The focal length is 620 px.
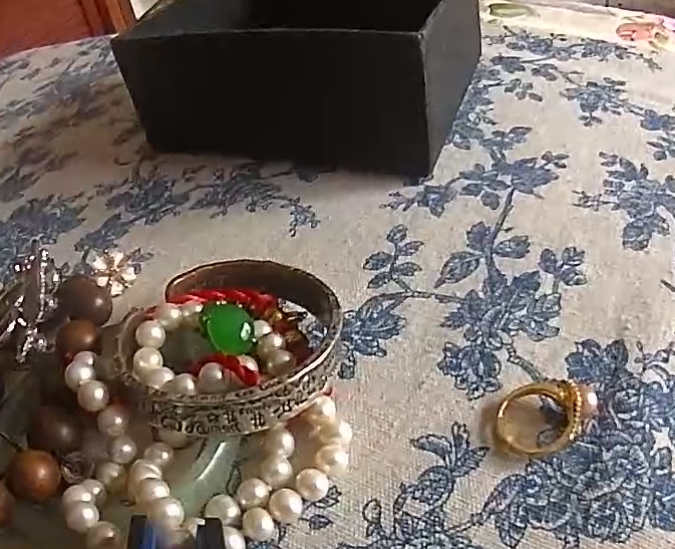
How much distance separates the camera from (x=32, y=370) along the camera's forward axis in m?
0.162

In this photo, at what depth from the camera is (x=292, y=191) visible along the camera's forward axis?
0.231 m

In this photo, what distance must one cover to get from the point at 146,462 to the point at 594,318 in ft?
0.428

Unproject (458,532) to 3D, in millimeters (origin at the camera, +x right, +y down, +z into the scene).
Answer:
(29, 55, 127)

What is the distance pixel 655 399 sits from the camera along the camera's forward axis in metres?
0.148

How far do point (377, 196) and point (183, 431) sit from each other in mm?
122

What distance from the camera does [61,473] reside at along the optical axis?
135mm

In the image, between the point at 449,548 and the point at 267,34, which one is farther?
the point at 267,34

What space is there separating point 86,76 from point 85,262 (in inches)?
8.52

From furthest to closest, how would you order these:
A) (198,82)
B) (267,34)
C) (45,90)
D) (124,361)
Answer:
(45,90)
(198,82)
(267,34)
(124,361)

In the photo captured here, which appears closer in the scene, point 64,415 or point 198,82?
point 64,415

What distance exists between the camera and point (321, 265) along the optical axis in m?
0.197

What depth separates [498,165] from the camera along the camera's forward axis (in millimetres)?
235

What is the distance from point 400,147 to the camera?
8.71 inches

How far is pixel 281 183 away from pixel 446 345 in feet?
0.332

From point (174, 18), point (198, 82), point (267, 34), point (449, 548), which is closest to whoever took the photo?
point (449, 548)

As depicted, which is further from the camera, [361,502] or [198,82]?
[198,82]

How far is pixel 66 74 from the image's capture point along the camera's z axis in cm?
38.4

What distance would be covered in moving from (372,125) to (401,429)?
115mm

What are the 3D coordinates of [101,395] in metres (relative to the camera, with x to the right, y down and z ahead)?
(-0.057, 0.029, 0.141)

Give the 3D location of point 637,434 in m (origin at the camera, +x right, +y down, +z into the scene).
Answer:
(0.078, 0.035, 0.140)

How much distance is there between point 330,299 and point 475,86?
0.179 m

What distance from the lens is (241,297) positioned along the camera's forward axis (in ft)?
0.551
